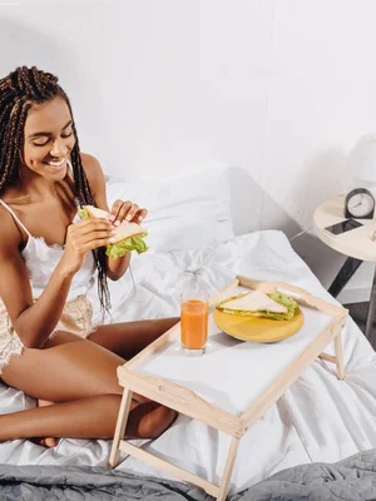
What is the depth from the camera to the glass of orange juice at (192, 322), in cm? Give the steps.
Edge pixels: (194, 290), (194, 353)
Actual span across the view ≈ 15.5 cm
Apparent span = 353 - 290 = 63 px
Focal length ≈ 740 px
Depth = focal length * actual span / apparent span = 740 * 15.5 / 63 = 182.1 cm
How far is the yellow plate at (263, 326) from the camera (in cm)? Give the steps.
Edge pixels: (213, 322), (303, 323)
Actual span across the view ≈ 23.1 cm
Apparent span = sqrt((303 - 213)^2 + (323 - 322)^2) = 90 px
Depth = focal length * actual span / apparent span = 740 * 23.1 / 90 = 189.9 cm
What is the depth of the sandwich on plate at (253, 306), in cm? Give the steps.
Edge pixels: (221, 301), (299, 311)
Actual span across the view ≈ 20.8 cm
Apparent span = sqrt((299 - 221)^2 + (311 - 301)^2) = 79 px
Depth = focal length * actual span / apparent span = 740 * 20.8 / 79 = 194.8 cm
